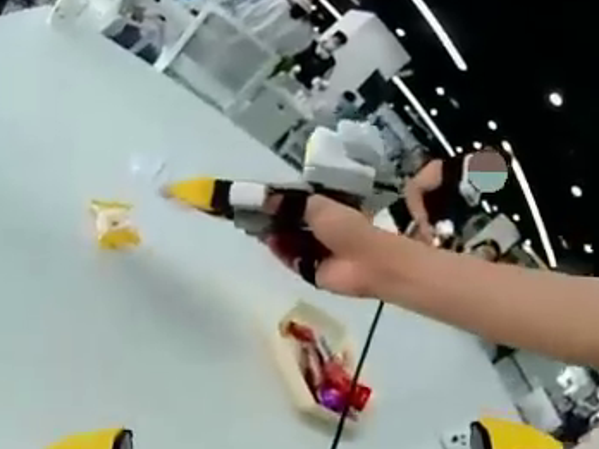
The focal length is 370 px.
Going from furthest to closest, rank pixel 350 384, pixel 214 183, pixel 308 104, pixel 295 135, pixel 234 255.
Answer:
pixel 308 104, pixel 295 135, pixel 234 255, pixel 350 384, pixel 214 183

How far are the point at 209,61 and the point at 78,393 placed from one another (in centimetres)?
169.4

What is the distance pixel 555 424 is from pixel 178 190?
5.560 m

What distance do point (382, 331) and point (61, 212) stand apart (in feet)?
2.306

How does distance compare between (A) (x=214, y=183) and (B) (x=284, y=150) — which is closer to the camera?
(A) (x=214, y=183)

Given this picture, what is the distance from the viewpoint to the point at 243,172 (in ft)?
2.828

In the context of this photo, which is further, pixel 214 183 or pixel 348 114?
pixel 348 114

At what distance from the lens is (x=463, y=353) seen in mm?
1337

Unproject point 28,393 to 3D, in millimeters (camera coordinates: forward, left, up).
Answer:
(192, 199, -118)

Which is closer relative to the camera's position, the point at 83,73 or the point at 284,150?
the point at 83,73

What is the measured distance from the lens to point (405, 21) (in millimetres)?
4705

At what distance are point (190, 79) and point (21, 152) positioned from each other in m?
1.469

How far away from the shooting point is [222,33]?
1519 millimetres

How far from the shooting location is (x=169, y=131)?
710 mm

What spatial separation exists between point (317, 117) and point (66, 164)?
9.912 feet

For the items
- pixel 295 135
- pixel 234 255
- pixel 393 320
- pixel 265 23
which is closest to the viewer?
pixel 234 255

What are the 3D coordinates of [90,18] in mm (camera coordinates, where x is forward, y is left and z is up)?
(1465, 1076, 1113)

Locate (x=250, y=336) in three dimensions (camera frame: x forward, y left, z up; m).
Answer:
(0.448, 0.063, -0.142)

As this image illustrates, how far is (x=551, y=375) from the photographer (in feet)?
13.323

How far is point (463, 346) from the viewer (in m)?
1.414

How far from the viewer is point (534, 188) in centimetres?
451.9

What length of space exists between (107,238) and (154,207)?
0.448ft

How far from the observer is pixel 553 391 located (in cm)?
393.4
